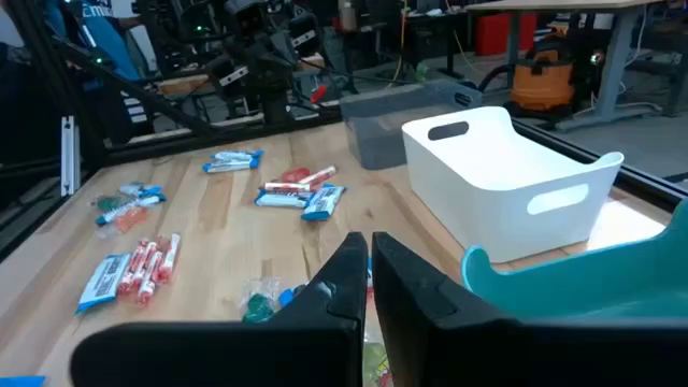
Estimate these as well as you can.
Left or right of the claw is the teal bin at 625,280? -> right
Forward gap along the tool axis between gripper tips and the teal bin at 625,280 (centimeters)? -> 11.4
